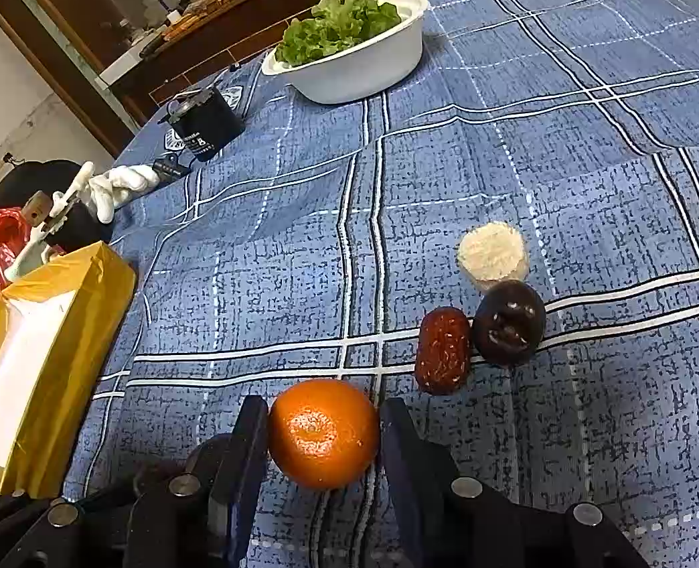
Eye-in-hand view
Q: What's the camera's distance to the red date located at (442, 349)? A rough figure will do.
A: It's about 13 centimeters away.
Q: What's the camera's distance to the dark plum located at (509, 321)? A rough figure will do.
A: It's about 13 centimeters away.
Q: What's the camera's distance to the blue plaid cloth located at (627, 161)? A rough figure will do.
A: It's about 16 centimeters away.
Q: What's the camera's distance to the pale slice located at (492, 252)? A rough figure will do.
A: It's about 15 centimeters away.
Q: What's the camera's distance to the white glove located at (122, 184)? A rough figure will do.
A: It's about 35 centimeters away.
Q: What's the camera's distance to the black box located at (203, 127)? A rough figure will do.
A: It's about 35 centimeters away.
